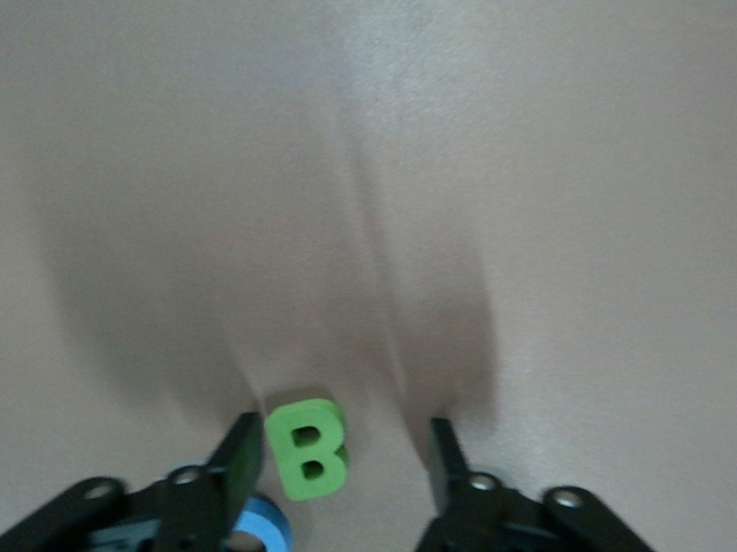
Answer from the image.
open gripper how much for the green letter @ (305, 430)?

~23 mm

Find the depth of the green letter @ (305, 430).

~152 mm

